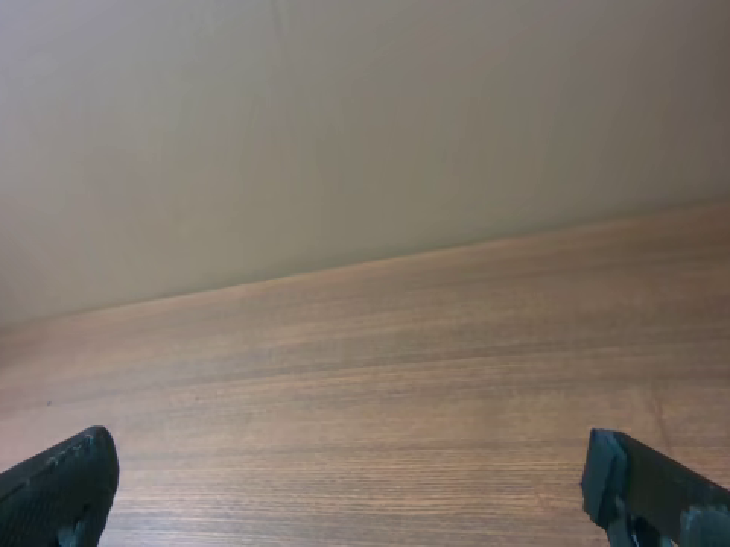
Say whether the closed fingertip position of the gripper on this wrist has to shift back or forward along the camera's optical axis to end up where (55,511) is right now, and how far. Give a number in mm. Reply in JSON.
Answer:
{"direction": "back", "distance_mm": 20}

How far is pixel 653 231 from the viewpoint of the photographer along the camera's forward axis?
0.52 m

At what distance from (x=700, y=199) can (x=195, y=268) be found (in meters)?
0.67

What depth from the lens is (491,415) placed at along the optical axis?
0.35 meters

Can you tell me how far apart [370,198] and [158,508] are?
415mm

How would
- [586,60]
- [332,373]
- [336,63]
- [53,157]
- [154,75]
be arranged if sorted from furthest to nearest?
[53,157]
[154,75]
[336,63]
[586,60]
[332,373]

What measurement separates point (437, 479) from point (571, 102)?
1.391 feet

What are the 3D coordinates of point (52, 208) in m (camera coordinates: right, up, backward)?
(-0.478, 0.099, -0.743)

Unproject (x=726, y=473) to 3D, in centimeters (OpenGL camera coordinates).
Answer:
(19.6, -10.9, -26.8)

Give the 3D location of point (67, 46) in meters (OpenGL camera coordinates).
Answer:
(-0.377, 0.288, -0.614)

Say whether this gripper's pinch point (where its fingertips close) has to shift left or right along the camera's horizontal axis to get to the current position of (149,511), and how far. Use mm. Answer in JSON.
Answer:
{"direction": "left", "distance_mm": 160}

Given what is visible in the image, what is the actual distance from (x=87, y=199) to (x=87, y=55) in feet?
0.68

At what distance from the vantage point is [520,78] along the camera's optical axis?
53.3 centimetres

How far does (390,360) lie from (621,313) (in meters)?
0.20

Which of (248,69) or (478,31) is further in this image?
(248,69)

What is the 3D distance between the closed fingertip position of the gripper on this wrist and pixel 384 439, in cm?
28.3

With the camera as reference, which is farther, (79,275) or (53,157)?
(79,275)

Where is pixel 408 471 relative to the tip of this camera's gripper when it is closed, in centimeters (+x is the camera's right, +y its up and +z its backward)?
(3.0, -9.9, -23.6)

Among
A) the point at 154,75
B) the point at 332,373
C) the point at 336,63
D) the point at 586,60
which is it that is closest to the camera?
the point at 332,373

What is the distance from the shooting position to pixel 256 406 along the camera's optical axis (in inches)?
17.54

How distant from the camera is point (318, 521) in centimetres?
31.5

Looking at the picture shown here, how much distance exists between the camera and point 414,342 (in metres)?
0.46

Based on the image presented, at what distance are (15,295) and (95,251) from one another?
0.22m

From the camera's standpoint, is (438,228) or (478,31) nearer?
(478,31)

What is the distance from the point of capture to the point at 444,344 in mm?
447

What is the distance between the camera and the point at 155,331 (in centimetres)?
66.0

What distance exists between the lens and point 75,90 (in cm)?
64.2
